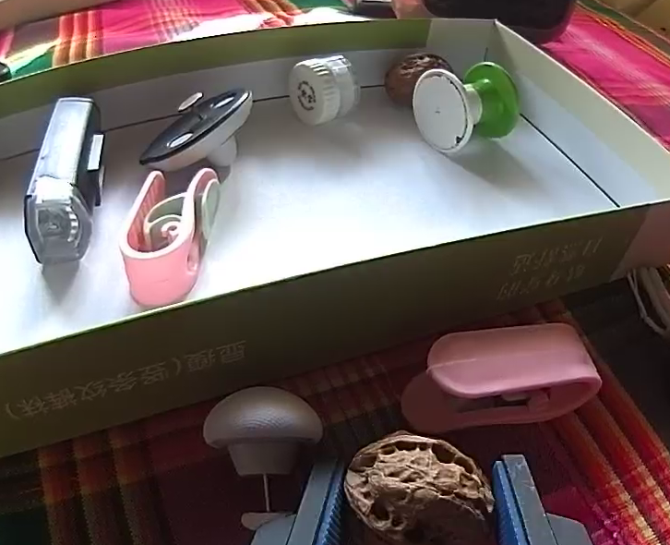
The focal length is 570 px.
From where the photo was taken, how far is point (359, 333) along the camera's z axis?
14.0 cm

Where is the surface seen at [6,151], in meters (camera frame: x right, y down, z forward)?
(-0.140, -0.054, 0.209)

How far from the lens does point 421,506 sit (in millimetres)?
98

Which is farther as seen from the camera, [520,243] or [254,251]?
[254,251]

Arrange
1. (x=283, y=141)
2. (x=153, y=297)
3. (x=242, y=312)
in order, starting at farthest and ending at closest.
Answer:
(x=283, y=141), (x=153, y=297), (x=242, y=312)

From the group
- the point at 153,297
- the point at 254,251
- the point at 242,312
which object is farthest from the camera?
the point at 254,251

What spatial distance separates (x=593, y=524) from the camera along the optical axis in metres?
0.119

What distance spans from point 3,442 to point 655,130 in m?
0.322

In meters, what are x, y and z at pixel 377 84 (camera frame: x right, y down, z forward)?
(0.018, -0.089, 0.259)

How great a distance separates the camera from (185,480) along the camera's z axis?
0.125 meters

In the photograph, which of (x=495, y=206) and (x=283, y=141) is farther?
(x=283, y=141)

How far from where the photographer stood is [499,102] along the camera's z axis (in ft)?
0.717

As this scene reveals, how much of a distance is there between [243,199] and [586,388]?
0.419ft

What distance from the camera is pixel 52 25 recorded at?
332 mm

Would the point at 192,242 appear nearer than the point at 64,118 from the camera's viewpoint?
Yes

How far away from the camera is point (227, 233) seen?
0.183m

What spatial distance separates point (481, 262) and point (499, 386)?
1.31 inches

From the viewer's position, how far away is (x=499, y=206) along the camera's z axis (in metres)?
0.203

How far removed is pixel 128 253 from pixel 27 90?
0.358 ft

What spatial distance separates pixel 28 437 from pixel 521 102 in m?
0.241

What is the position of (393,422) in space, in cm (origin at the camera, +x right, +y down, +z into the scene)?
(1.4, 3.8, 13.9)

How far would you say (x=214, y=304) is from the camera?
115 millimetres

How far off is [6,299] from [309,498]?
11.9cm
